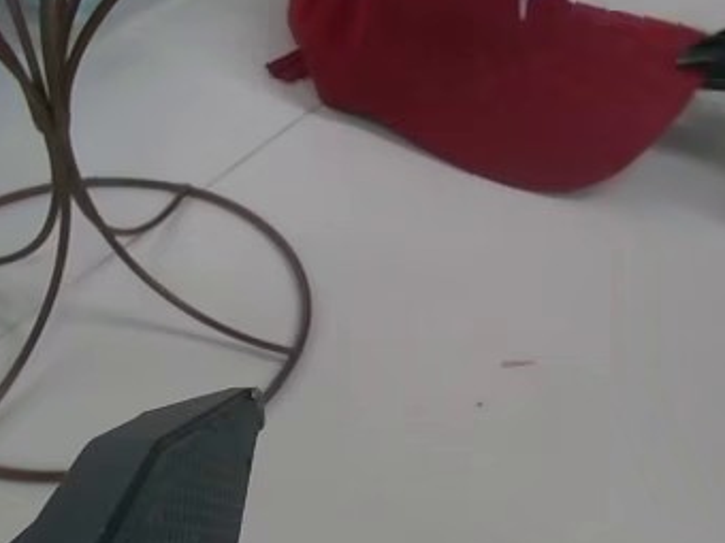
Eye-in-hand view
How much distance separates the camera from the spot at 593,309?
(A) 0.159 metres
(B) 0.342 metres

B

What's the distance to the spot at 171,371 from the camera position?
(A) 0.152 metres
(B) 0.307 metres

B

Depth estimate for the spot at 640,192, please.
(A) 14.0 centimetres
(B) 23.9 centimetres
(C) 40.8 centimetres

C

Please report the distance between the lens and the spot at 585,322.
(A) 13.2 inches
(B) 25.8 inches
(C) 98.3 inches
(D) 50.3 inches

A

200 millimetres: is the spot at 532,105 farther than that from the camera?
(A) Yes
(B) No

A

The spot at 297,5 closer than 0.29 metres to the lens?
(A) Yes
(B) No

B

